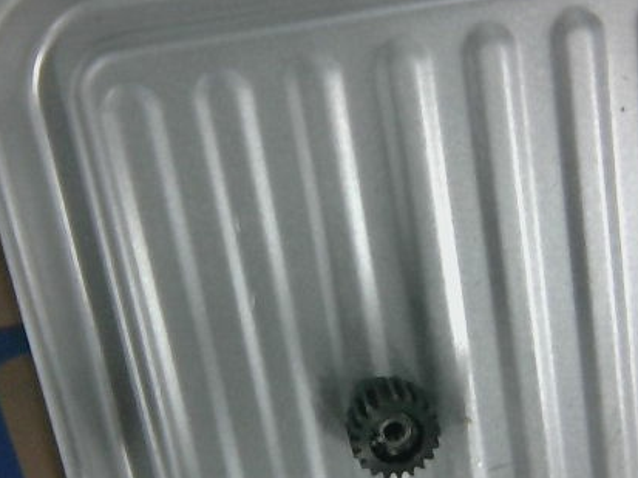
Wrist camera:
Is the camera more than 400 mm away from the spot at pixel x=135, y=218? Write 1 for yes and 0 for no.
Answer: 0
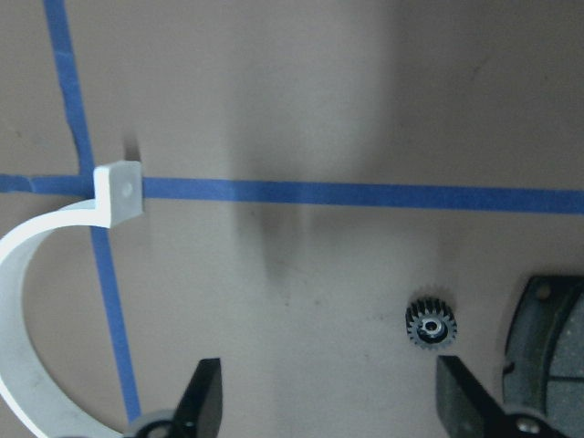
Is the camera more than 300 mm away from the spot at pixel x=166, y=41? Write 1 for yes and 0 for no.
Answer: 0
